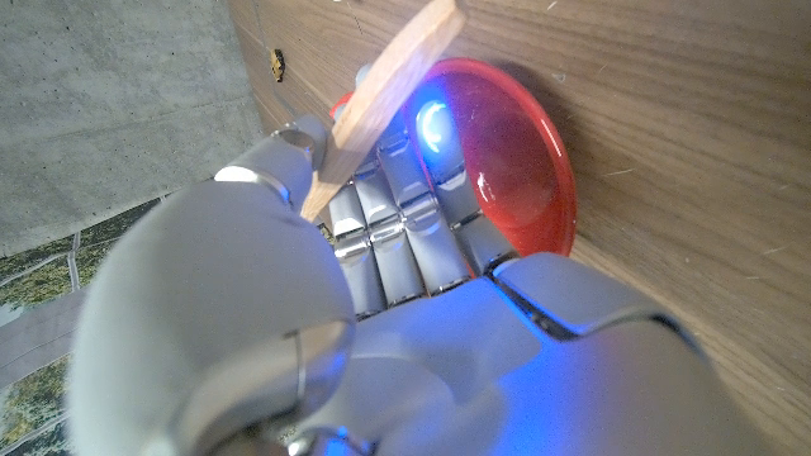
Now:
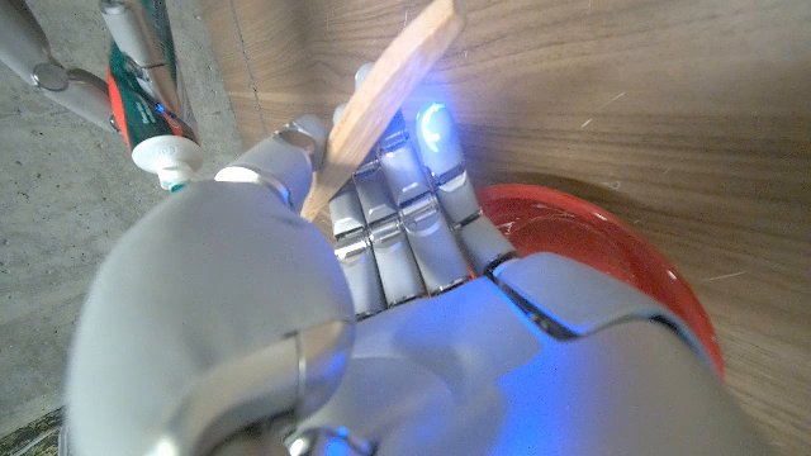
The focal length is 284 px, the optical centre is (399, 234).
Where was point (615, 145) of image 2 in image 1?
[570, 34]
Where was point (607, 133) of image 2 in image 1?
[566, 20]
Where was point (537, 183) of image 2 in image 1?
[501, 69]
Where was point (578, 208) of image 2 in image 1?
[508, 86]
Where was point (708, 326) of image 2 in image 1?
[573, 196]
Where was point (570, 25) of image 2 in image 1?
out of view
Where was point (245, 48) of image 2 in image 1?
out of view
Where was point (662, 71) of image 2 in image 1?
out of view
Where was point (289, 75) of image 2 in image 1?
out of view
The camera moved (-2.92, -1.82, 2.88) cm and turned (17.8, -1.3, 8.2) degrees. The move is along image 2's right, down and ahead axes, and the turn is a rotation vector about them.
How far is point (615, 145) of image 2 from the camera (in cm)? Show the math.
Same point in image 1: (570, 34)
Lens distortion: small, but non-square pixels can throw off triangulation
Estimated depth ≈ 15.2 cm
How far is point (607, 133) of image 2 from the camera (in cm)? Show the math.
Same point in image 1: (566, 20)
Lens distortion: small, but non-square pixels can throw off triangulation
Estimated depth ≈ 15.4 cm
